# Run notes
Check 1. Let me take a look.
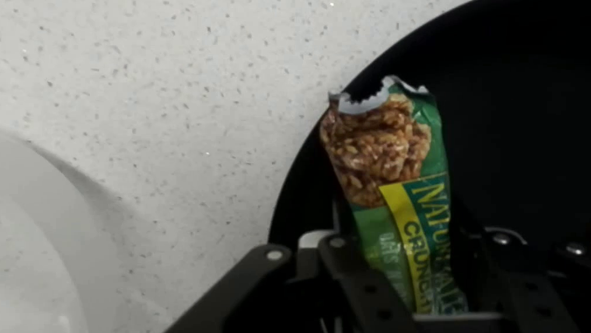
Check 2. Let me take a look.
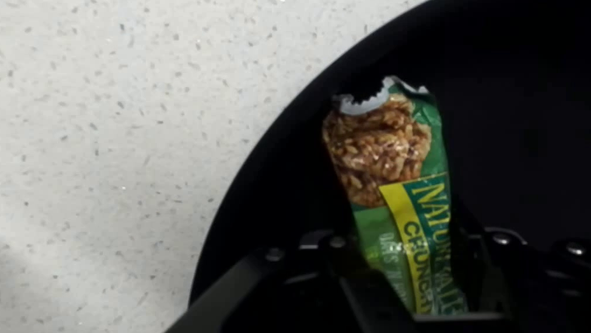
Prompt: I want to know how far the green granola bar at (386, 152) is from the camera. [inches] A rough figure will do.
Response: approx. 6 inches

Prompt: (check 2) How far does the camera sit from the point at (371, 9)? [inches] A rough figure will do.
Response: approx. 7 inches

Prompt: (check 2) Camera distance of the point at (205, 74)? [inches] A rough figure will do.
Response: approx. 7 inches

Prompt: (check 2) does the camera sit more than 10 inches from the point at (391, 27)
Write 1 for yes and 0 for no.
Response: 0

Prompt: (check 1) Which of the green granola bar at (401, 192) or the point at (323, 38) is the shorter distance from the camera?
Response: the green granola bar at (401, 192)

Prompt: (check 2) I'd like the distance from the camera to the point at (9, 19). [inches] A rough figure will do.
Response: approx. 7 inches

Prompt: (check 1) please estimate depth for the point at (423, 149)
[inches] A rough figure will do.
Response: approx. 6 inches

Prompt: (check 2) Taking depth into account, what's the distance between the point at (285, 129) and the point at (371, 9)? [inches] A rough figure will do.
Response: approx. 3 inches

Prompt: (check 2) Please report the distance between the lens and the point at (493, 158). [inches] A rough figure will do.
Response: approx. 8 inches

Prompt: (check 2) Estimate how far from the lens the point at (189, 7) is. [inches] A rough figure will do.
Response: approx. 7 inches

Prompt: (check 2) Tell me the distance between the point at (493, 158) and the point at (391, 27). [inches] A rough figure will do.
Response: approx. 4 inches

